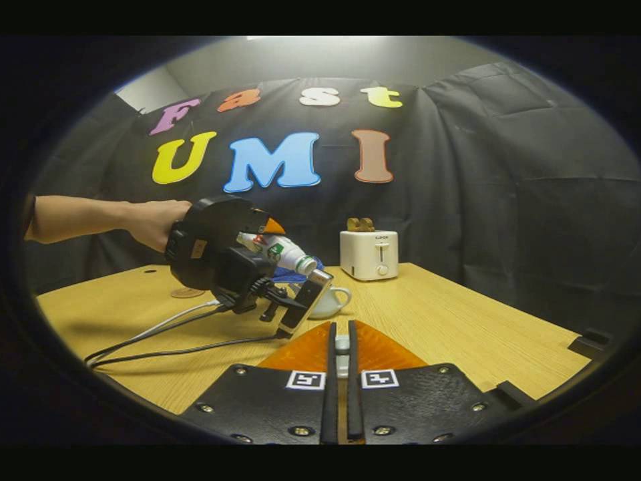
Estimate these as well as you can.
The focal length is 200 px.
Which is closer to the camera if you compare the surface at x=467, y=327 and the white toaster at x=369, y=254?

The surface at x=467, y=327

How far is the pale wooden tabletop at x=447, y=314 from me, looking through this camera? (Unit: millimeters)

284 mm

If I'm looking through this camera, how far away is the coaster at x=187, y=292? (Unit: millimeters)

432 mm

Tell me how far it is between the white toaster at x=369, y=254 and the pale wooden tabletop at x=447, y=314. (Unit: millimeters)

292 mm

